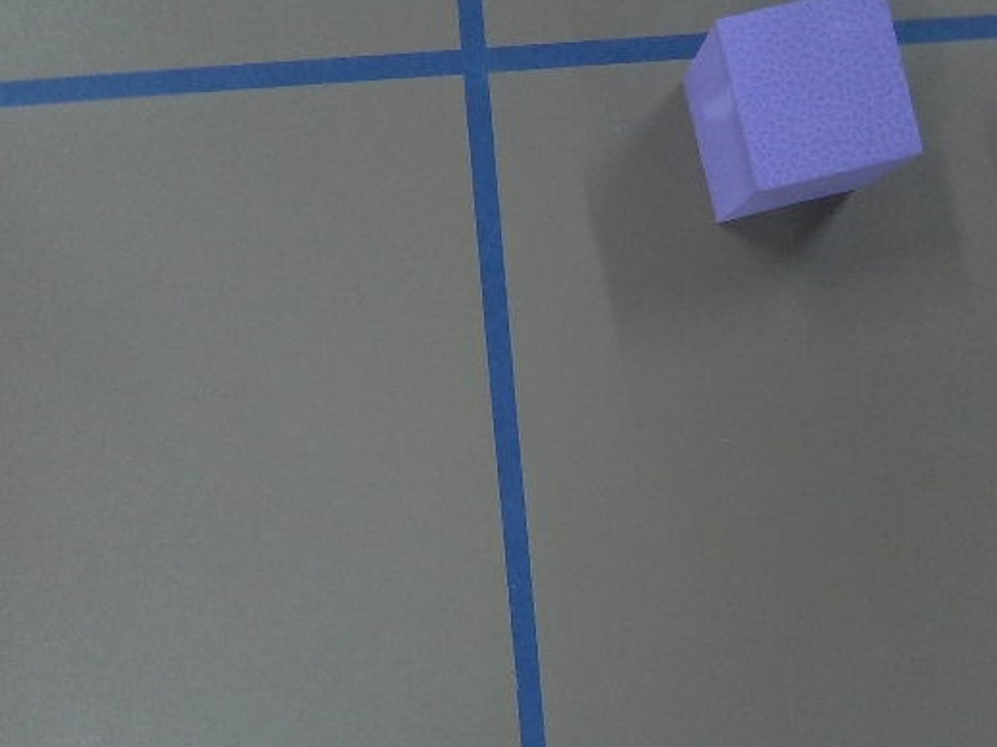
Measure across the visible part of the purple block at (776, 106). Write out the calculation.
True size ~ 7.9 cm
Edges: (694, 126), (903, 77)
Size in the image = sqrt((903 - 694)**2 + (126 - 77)**2) = 215 px
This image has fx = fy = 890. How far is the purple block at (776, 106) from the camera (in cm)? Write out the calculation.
Distance from the camera = focal length * true size / size in the image = 890 * 7.9 / 215 = 32.7 cm
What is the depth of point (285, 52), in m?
0.357
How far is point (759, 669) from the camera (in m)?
0.368
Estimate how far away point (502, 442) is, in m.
0.362
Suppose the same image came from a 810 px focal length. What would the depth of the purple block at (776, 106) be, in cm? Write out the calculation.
Distance from the camera = focal length * true size / size in the image = 810 * 7.9 / 215 = 29.8 cm
